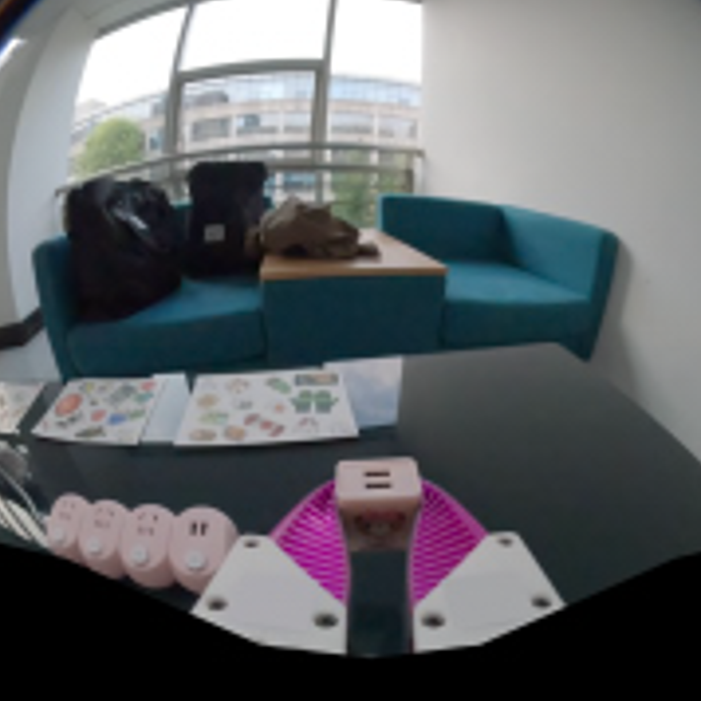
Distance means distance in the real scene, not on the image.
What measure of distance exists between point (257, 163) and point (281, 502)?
47.50 inches

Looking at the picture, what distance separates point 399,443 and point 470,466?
0.265ft

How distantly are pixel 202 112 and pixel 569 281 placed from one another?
298.4 cm

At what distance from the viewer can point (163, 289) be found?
0.909 metres

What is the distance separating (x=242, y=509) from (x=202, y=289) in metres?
0.841

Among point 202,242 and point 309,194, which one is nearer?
point 202,242

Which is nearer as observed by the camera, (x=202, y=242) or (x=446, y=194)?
(x=202, y=242)

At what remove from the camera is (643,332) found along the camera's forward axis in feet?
2.670

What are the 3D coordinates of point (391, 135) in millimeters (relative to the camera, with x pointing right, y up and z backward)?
(327, 1824, -2507)

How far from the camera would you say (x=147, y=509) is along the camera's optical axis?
0.222 metres

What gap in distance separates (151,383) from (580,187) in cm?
147.0

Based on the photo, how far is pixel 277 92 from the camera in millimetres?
2251

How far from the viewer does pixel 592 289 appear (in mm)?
958

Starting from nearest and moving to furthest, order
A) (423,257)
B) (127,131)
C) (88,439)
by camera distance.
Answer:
(88,439), (423,257), (127,131)

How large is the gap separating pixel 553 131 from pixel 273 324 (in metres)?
1.377

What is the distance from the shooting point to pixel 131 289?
77.6 centimetres

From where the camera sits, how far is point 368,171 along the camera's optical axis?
8.489ft

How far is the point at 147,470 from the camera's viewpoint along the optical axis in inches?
11.85

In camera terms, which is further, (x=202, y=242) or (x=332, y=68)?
(x=332, y=68)

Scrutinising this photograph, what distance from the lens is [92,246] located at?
0.655 metres

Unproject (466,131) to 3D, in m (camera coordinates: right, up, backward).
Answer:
(0.702, 1.361, -1.736)

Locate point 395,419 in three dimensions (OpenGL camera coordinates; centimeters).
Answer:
(5.2, -8.1, -39.7)

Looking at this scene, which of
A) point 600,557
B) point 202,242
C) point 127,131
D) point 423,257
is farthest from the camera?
point 127,131
